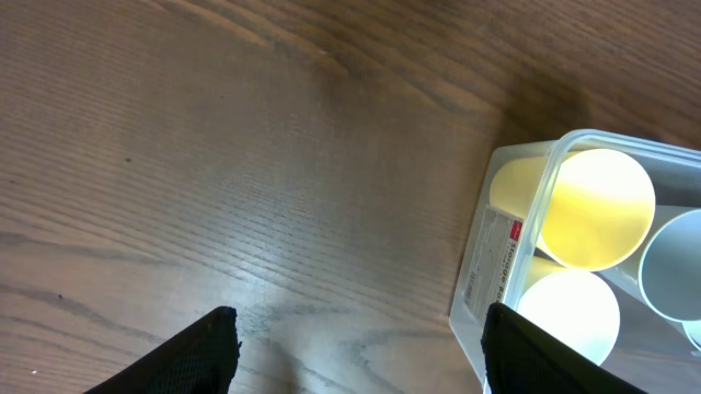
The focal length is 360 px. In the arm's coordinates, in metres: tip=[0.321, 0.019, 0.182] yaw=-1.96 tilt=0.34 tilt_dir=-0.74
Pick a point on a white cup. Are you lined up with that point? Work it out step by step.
White cup: at (567, 302)
Where the gripper would land: (322, 207)
Offset right in the image ≈ 0.149 m
Offset up in the image ≈ -0.048 m
Image right, in the arm's axes = (cos(yaw), sin(yaw)) = (cos(-1.96), sin(-1.96)) = (-0.379, -0.925)
Image up, in the arm's axes = (-sin(yaw), cos(yaw)) = (0.925, -0.379)
Move = offset right × image right + offset up × image up = 0.149 × (-0.379, -0.925) + (-0.048) × (0.925, -0.379) = (-0.101, -0.120) m
Goal = tip + move = (0.321, 0.019) + (-0.101, -0.120) = (0.220, -0.101) m
Distance to move = √((-0.101)² + (-0.120)²) = 0.157 m
Lined up (within 0.02 m)? 0.157 ≥ 0.02, so no
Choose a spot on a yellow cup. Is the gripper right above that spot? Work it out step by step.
Yellow cup: at (599, 215)
Where the gripper would land: (322, 207)
Offset right in the image ≈ 0.182 m
Offset up in the image ≈ 0.004 m
Image right, in the arm's axes = (cos(yaw), sin(yaw)) = (cos(-1.96), sin(-1.96)) = (-0.379, -0.925)
Image up, in the arm's axes = (-sin(yaw), cos(yaw)) = (0.925, -0.379)
Move = offset right × image right + offset up × image up = 0.182 × (-0.379, -0.925) + 0.004 × (0.925, -0.379) = (-0.065, -0.170) m
Goal = tip + move = (0.321, 0.019) + (-0.065, -0.170) = (0.256, -0.151) m
Distance to move = √((-0.065)² + (-0.170)²) = 0.182 m
Lined up (within 0.02 m)? 0.182 ≥ 0.02, so no
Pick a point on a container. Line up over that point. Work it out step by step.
Container: at (500, 250)
Where the gripper would land: (322, 207)
Offset right in the image ≈ 0.114 m
Offset up in the image ≈ -0.019 m
Image right, in the arm's axes = (cos(yaw), sin(yaw)) = (cos(-1.96), sin(-1.96)) = (-0.379, -0.925)
Image up, in the arm's axes = (-sin(yaw), cos(yaw)) = (0.925, -0.379)
Move = offset right × image right + offset up × image up = 0.114 × (-0.379, -0.925) + (-0.019) × (0.925, -0.379) = (-0.061, -0.098) m
Goal = tip + move = (0.321, 0.019) + (-0.061, -0.098) = (0.260, -0.079) m
Distance to move = √((-0.061)² + (-0.098)²) = 0.115 m
Lined up already (within 0.02 m)? 0.115 ≥ 0.02, so no
